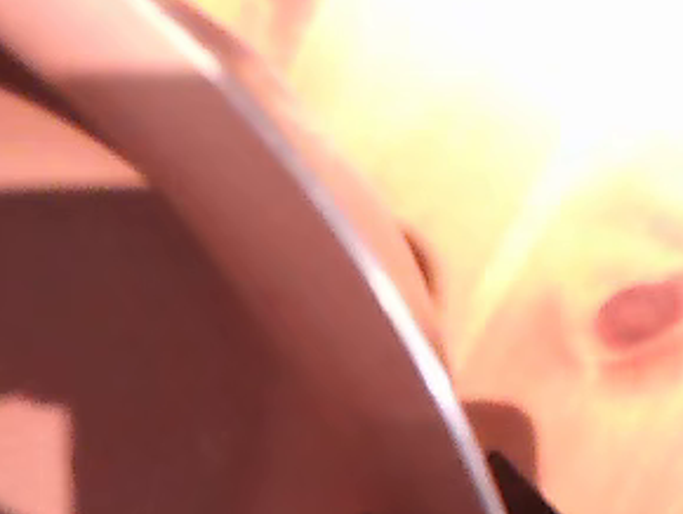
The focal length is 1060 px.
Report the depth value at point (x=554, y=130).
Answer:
about 0.181 metres
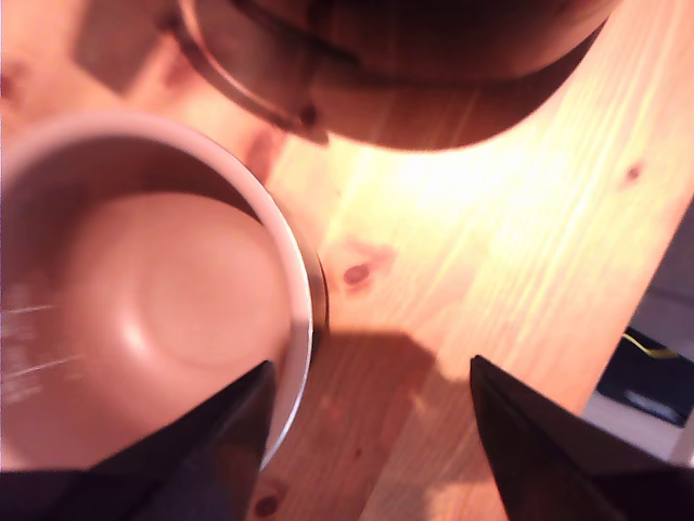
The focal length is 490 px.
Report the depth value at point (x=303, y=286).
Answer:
about 0.196 metres
